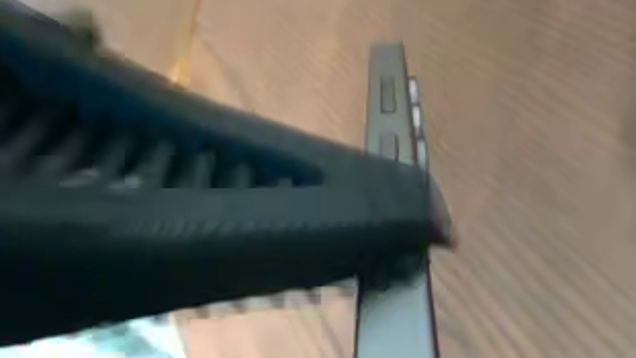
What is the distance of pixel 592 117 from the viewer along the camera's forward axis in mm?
225

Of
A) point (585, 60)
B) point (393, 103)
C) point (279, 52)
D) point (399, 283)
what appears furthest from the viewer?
point (279, 52)

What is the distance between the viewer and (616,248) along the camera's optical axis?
20.9 cm

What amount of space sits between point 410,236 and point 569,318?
179 mm

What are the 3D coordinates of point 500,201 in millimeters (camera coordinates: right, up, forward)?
(74, -9, 263)

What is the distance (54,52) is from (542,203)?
0.200 metres

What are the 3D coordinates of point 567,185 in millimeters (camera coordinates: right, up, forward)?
(90, -2, 232)

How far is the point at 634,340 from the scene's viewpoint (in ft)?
0.649

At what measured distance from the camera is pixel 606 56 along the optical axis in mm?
223

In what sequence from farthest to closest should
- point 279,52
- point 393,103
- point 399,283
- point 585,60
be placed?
point 279,52, point 585,60, point 393,103, point 399,283

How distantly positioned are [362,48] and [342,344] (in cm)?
16.9

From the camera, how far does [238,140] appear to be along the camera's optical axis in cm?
7.2

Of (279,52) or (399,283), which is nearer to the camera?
(399,283)

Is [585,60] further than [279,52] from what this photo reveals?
No

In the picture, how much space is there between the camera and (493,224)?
26.5 cm

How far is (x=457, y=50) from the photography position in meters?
0.302

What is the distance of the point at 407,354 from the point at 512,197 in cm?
18.9

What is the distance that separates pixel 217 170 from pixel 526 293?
0.651ft

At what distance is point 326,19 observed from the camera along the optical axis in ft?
1.428

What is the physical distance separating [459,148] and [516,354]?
9.4 centimetres

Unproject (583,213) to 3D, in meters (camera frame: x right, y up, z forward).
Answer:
(0.093, -0.012, 0.223)

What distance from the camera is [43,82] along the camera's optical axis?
79 millimetres

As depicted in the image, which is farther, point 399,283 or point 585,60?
point 585,60
